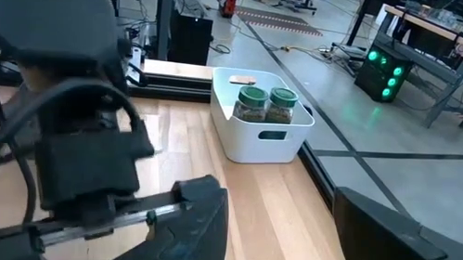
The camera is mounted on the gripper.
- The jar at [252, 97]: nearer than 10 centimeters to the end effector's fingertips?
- no
